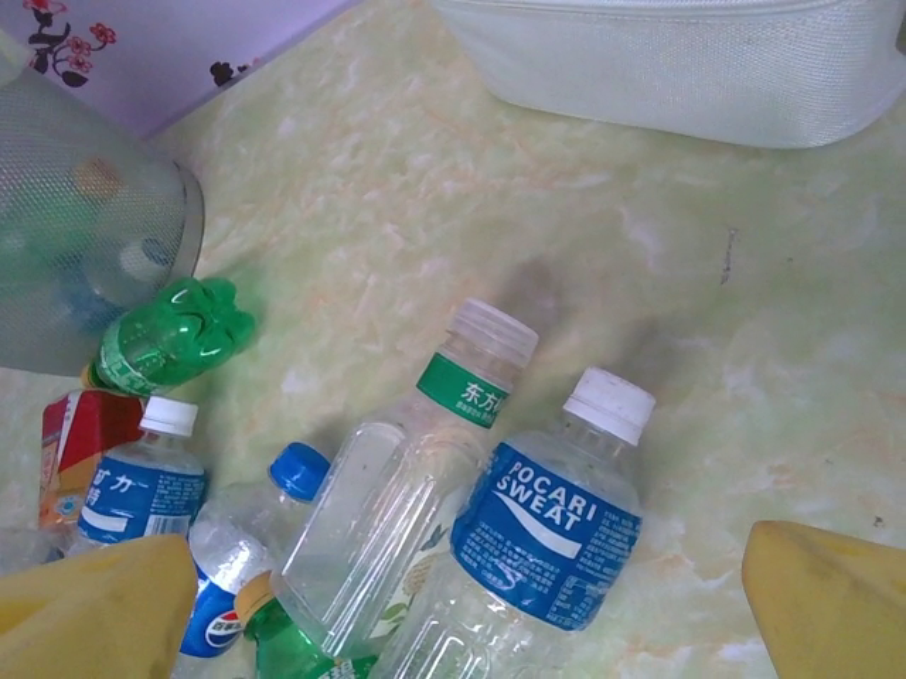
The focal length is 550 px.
1. Which way to the blue-labelled bottle located at (545, 539) from the tool tip, left or right?
right
2. Along the approach axis, how far is the blue-labelled bottle located at (545, 539) ahead of the jaws? (Unit: cm)
7.2
